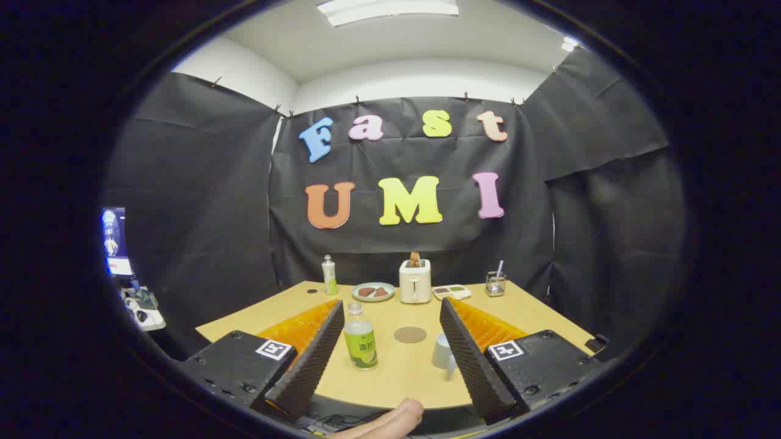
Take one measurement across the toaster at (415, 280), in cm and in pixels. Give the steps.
Real span ≈ 11.7 cm
Endpoints: (399, 282), (430, 280)
Span in the image = √((430 − 399)² + (282 − 280)²) = 31 px
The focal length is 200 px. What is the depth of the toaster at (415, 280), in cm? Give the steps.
Distance = focal length × real span ÷ span in the image = 200 × 11.7 ÷ 31 = 75.5 cm
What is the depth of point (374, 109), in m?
1.110
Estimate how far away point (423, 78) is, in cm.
113.2
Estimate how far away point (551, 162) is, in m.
0.867
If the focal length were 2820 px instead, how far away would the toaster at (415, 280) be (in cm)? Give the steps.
Distance = focal length × real span ÷ span in the image = 2820 × 11.7 ÷ 31 = 1064.3 cm
